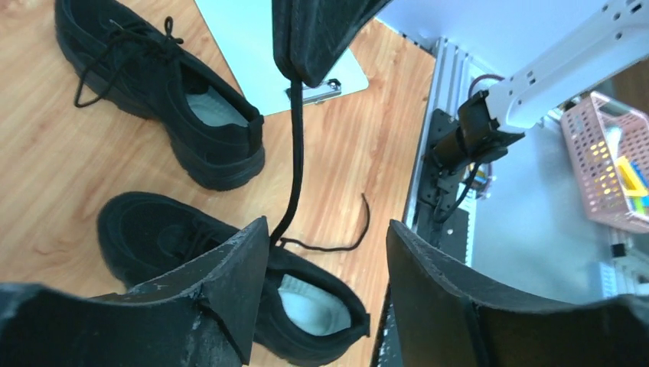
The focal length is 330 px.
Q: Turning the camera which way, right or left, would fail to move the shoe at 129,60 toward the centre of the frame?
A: right
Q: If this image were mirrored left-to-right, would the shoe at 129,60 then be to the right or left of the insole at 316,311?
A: right
